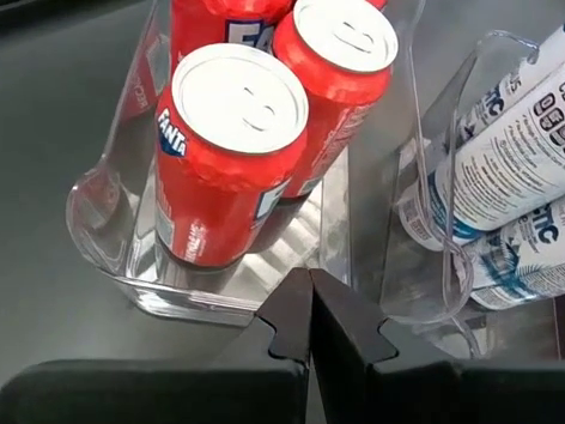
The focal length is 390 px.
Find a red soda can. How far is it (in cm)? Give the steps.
Position in the image: (232, 111)
Edge pixels: (157, 154), (300, 156)
Size in pixels = sqrt((300 - 157)^2 + (156 - 154)^2) = 143 px
Real size: about 5.5 cm
Depth = focal length * real size / size in pixels = 390 * 5.5 / 143 = 15.0 cm
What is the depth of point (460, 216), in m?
0.255
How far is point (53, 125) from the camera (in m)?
0.264
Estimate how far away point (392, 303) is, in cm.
27.2
